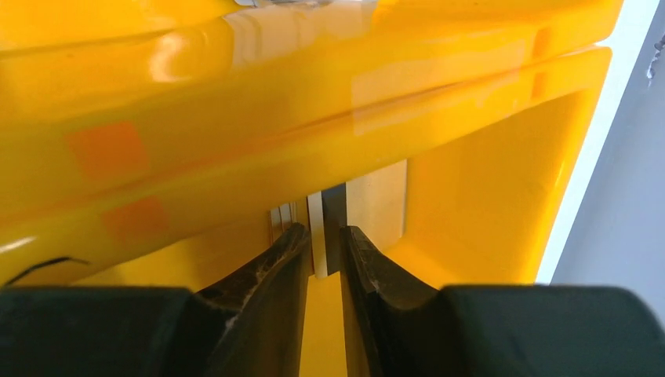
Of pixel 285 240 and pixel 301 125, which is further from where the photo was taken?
pixel 285 240

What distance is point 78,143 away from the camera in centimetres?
4.8

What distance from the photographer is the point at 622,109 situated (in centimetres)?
31.7

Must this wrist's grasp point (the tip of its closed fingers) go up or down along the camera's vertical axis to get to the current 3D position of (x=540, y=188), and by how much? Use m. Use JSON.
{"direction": "up", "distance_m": 0.018}

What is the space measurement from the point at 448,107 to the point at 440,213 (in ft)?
0.308

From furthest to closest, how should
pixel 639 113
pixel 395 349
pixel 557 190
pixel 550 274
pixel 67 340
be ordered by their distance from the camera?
pixel 550 274 → pixel 639 113 → pixel 557 190 → pixel 395 349 → pixel 67 340

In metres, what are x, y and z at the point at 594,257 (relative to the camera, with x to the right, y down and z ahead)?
(0.305, 0.081, 0.387)

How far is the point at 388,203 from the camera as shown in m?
0.170

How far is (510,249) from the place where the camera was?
5.09 inches

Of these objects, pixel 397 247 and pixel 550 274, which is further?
pixel 550 274

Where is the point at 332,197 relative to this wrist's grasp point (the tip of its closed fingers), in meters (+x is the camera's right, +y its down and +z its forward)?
(0.003, -0.014, 0.001)

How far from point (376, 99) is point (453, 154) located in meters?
0.087

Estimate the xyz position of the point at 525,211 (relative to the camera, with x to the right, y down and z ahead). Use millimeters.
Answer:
(69, 9, 119)

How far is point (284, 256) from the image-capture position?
9.8cm

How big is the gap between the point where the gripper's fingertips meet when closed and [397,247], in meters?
0.054

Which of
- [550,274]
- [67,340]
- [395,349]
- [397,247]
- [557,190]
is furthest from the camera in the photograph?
[550,274]

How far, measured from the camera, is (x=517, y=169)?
0.116 m

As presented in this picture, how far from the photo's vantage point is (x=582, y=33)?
0.273ft

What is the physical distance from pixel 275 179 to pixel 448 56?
4.2 centimetres

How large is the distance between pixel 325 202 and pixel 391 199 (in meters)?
0.039

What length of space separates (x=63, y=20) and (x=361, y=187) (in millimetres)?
118

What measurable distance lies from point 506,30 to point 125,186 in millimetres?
79

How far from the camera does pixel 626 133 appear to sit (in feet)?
1.085

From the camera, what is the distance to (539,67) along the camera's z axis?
0.260ft

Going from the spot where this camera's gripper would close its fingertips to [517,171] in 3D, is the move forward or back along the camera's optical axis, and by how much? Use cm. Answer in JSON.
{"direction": "back", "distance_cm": 3.3}

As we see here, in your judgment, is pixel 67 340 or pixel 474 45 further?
pixel 474 45

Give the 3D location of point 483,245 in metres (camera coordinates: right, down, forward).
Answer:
(0.064, 0.024, 0.140)
